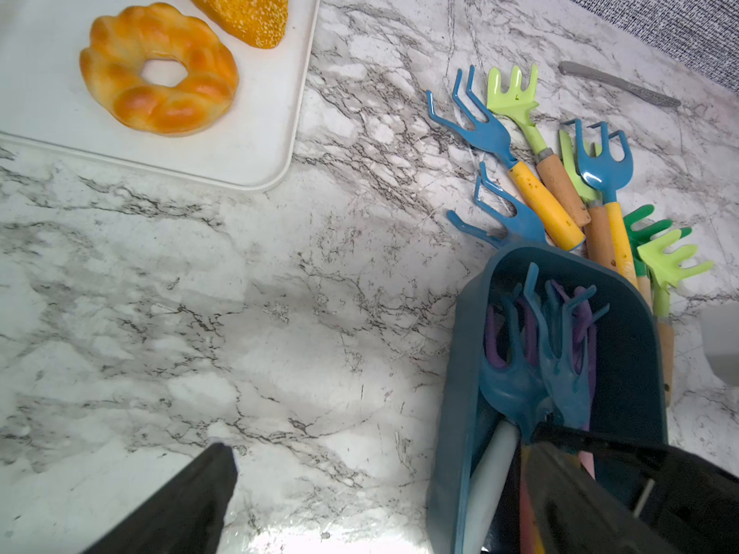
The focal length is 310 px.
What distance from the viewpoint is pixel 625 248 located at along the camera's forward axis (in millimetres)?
316

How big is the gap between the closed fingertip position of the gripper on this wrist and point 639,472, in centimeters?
13.1

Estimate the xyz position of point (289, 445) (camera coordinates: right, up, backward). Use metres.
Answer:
(-0.056, -0.111, -0.217)

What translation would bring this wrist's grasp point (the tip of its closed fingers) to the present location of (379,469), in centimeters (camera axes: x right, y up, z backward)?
(0.6, -8.2, -13.2)

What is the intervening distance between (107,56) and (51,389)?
0.215 m

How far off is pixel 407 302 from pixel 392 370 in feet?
0.180

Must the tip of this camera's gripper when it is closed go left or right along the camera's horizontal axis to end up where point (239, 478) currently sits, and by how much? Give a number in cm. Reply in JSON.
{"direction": "left", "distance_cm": 8.8}

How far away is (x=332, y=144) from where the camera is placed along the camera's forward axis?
0.289 metres

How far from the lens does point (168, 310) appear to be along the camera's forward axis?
221mm

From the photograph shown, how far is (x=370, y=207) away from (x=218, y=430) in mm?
201

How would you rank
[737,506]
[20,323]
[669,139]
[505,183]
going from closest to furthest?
1. [737,506]
2. [20,323]
3. [505,183]
4. [669,139]

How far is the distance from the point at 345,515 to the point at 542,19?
22.78 inches

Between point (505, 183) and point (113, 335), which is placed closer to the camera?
point (113, 335)

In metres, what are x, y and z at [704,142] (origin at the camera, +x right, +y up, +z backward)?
(0.486, 0.183, -0.443)

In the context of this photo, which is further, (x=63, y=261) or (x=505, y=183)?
(x=505, y=183)

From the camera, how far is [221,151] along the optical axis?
25.7 centimetres

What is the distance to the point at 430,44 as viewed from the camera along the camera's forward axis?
35.4 cm

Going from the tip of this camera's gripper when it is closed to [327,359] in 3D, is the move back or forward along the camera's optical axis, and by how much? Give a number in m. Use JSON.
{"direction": "forward", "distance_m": 0.144}

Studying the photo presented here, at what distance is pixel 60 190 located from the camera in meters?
0.223

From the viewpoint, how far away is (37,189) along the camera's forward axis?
220 millimetres

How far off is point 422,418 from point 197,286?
0.643 ft

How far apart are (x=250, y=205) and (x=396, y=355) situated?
0.165 meters

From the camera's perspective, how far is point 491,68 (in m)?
0.370

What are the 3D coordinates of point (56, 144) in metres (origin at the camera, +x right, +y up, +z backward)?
(-0.224, 0.089, -0.227)

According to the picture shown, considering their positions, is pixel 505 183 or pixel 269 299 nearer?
pixel 269 299

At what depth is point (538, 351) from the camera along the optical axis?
24.5cm

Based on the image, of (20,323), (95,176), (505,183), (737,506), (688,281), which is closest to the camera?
(737,506)
